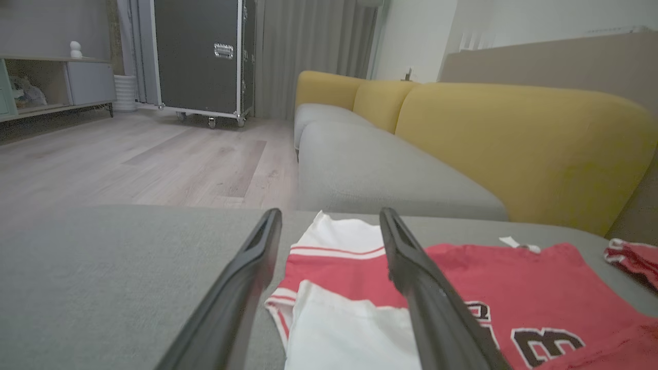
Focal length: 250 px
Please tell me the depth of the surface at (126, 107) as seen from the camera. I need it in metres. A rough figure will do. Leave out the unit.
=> 2.55
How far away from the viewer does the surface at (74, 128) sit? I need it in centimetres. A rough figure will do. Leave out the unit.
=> 183
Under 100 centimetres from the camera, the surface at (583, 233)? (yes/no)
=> yes
